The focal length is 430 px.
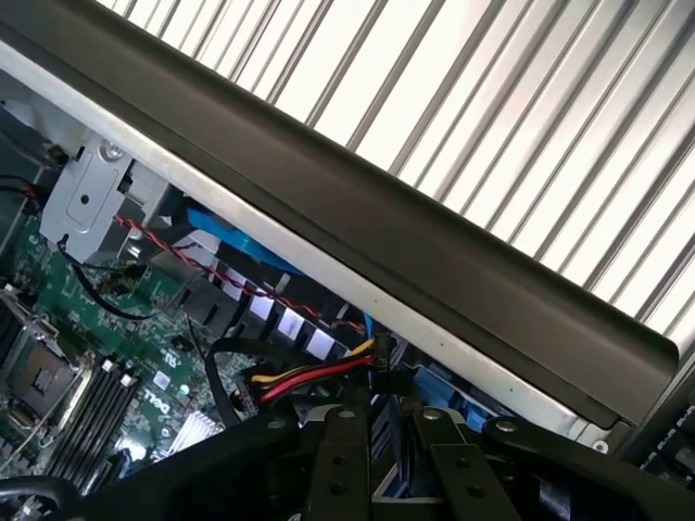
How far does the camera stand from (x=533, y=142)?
0.310 metres

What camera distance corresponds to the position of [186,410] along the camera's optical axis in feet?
1.143

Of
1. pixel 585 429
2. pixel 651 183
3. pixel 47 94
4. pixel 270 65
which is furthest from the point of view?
pixel 270 65

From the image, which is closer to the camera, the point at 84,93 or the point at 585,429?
the point at 585,429

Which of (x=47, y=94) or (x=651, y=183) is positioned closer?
(x=47, y=94)

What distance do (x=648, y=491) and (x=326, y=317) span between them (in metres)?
0.165

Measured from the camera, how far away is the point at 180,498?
0.077 meters

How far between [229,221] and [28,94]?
8.28 inches

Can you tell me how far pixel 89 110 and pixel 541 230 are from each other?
28.7cm

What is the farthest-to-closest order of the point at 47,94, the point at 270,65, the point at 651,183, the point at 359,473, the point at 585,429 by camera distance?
1. the point at 270,65
2. the point at 651,183
3. the point at 47,94
4. the point at 585,429
5. the point at 359,473

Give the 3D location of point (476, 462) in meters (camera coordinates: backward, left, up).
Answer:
(-0.083, -0.025, -0.039)

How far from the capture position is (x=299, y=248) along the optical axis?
0.165 m

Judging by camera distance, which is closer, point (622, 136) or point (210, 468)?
point (210, 468)

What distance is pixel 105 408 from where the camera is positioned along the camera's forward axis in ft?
1.183

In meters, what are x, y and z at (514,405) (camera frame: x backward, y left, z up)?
(-0.150, -0.059, -0.050)

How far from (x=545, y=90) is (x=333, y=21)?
0.172m

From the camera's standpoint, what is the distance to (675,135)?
0.954ft

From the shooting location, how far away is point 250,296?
25.2 centimetres

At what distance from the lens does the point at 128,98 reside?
18.0 cm

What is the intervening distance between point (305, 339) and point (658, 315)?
0.809 feet

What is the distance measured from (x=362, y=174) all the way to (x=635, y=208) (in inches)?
9.39

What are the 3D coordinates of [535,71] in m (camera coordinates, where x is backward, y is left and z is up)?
(-0.309, -0.138, 0.142)

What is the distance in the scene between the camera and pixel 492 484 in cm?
7.6
